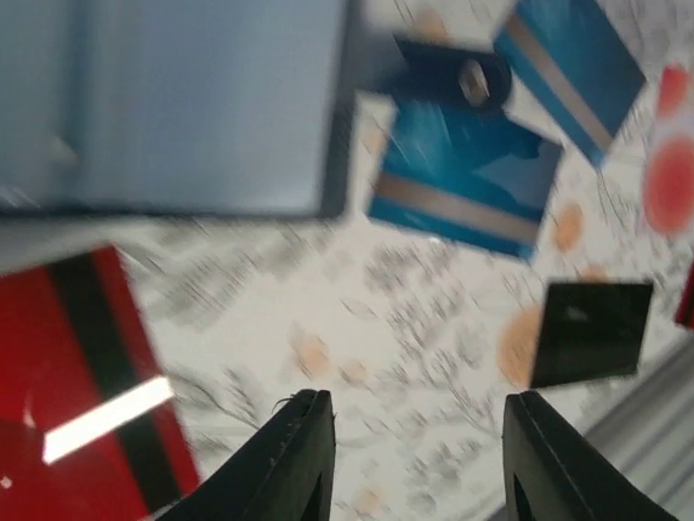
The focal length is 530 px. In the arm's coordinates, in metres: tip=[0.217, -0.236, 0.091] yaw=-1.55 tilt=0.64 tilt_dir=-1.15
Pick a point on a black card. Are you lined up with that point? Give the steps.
Black card: pixel (596, 311)
Where the gripper would land if lowered straight down: (266, 293)
Gap right in the picture ≈ 0.162 m
Gap up in the picture ≈ -0.040 m
Picture right, in the arm's axes = (cos(yaw), sin(yaw)) = (cos(-1.55), sin(-1.55)) = (0.021, -1.000)
Picture up, in the arm's axes = (-sin(yaw), cos(yaw)) = (1.000, 0.021)
Move = gap right · picture right + gap up · picture up = 0.162 · (0.021, -1.000) + (-0.040) · (1.000, 0.021) = (-0.037, -0.163) m
New position = tip + move = (0.217, -0.236) + (-0.037, -0.163) = (0.180, -0.399) m
Distance to move = √((-0.037)² + (-0.163)²) = 0.167 m
Lined up (within 0.02 m)? 0.167 ≥ 0.02, so no
